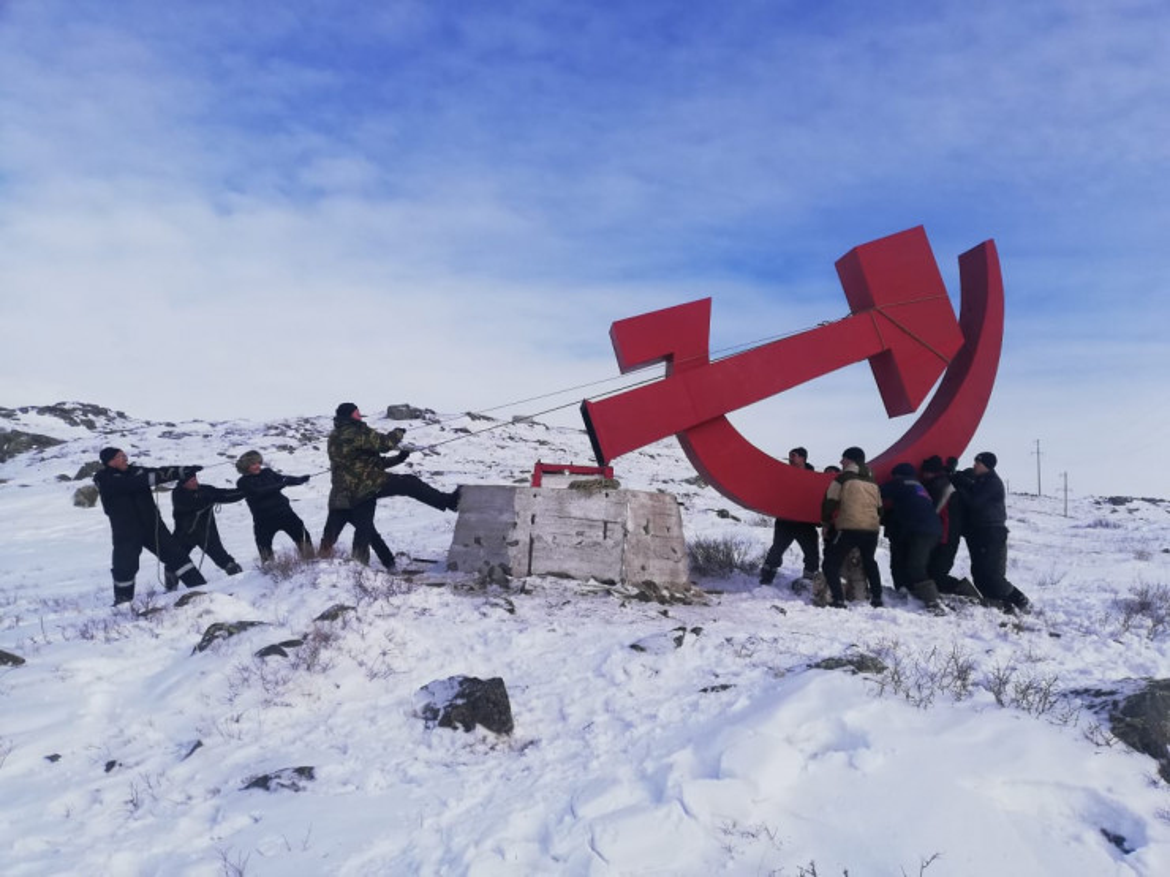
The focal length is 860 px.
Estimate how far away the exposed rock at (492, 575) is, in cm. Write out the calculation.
Endpoints: (476, 576), (511, 576)
Physical span ≈ 33.1 cm
Apparent span = 511 − 476 = 35 px
Distance = focal length × physical span ÷ apparent span = 860 × 33.1 ÷ 35 = 813.3 cm
